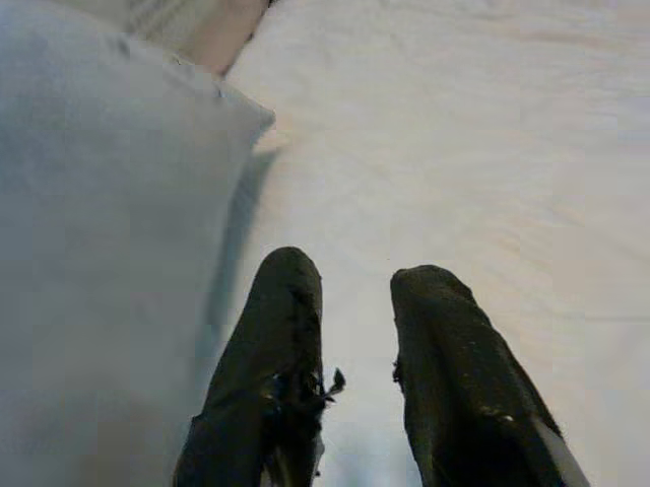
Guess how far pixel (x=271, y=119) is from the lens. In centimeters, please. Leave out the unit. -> 38.3
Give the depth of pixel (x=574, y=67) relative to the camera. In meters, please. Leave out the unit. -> 0.445
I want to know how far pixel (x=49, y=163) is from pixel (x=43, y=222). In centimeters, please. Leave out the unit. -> 3.4
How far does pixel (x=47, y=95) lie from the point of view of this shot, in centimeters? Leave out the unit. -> 22.8
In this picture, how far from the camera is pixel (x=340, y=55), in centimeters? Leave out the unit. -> 60.6
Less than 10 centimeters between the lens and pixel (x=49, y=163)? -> no
